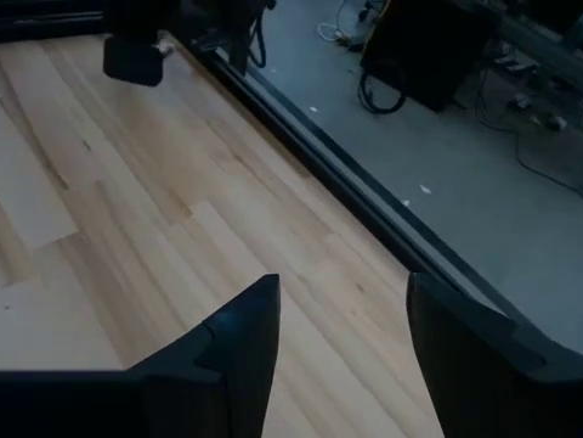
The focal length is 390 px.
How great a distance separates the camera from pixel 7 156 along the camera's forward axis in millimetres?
387

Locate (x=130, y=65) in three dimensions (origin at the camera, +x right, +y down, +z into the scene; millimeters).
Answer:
(-182, -174, 452)

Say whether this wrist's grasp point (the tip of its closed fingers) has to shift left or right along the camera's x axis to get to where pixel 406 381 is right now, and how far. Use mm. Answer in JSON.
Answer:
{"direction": "right", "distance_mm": 85}

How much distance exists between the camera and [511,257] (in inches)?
68.90

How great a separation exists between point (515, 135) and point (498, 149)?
0.954 ft

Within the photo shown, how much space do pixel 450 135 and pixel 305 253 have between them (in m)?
2.149

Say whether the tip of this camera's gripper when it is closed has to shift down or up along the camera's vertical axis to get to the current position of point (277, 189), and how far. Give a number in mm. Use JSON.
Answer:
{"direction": "up", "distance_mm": 53}

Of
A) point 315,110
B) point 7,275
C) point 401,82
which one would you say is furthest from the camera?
point 401,82

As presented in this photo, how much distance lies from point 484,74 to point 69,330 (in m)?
2.892

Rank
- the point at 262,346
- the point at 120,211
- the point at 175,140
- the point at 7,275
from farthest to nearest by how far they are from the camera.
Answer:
the point at 175,140 > the point at 120,211 > the point at 7,275 > the point at 262,346

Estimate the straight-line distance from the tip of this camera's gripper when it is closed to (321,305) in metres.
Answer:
0.265

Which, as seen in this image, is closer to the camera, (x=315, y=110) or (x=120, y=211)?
(x=120, y=211)

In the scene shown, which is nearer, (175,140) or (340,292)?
(340,292)

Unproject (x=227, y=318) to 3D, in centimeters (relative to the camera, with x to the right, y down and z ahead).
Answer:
(-1.2, 1.9, 7.6)

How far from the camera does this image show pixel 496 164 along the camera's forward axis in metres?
2.217

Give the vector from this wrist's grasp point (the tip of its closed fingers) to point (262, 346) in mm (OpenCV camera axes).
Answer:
(-21, 7, -27)

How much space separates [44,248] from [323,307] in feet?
0.805

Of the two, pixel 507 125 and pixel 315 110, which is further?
pixel 507 125

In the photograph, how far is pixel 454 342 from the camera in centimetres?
7.6

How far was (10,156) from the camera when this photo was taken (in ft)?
1.271

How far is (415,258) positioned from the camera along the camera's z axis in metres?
0.414

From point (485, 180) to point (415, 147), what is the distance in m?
0.413

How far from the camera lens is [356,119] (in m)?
2.114

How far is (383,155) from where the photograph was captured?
1976 millimetres

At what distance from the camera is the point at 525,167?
2.285 meters

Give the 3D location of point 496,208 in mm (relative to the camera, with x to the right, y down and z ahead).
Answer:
(1036, -52, 1947)

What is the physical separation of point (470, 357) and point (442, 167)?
2.148 m
